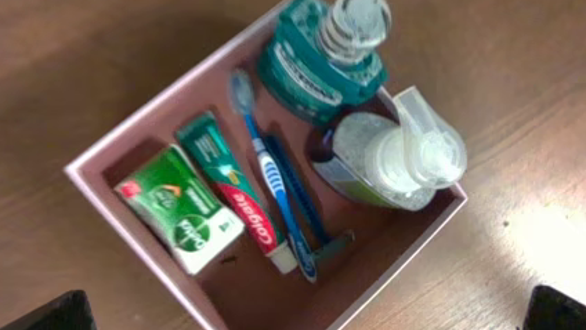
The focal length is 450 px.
Estimate, in the real 3D scene, the distance from the blue toothbrush seen at (x=278, y=182) to the teal mouthwash bottle seen at (x=319, y=58).
1) 145 millimeters
2) 81 millimeters
1

Which would the camera see as farther away: the blue toothbrush seen at (x=278, y=182) or the teal mouthwash bottle seen at (x=319, y=58)?
1) the blue toothbrush
2) the teal mouthwash bottle
1

Estimate, in the real 3D scene, the distance from the small green box seen at (x=181, y=209) to pixel (x=140, y=84).
1) 208 millimeters
2) 385 millimeters
3) 113 millimeters
4) 712 millimeters
3

